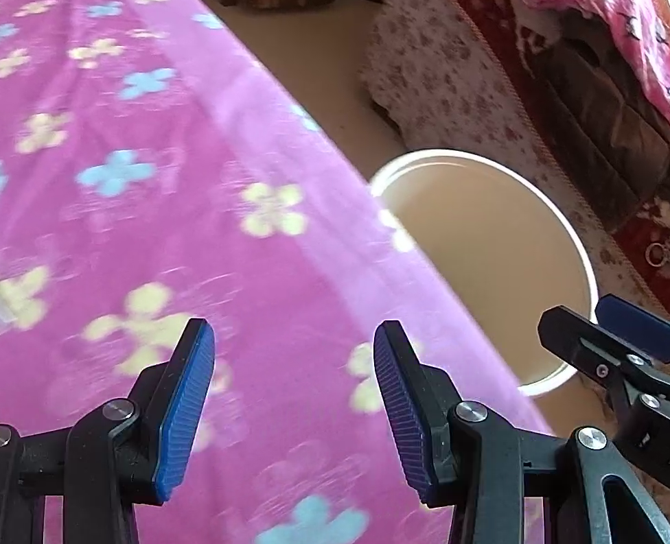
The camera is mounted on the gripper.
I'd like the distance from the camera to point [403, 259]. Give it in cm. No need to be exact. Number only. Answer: 23
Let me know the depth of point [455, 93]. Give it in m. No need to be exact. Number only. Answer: 0.75
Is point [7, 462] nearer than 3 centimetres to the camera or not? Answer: No.
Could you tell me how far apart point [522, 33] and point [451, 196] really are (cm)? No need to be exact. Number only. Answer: 35
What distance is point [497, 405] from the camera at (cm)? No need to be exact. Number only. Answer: 20
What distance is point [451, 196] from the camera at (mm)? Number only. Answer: 468
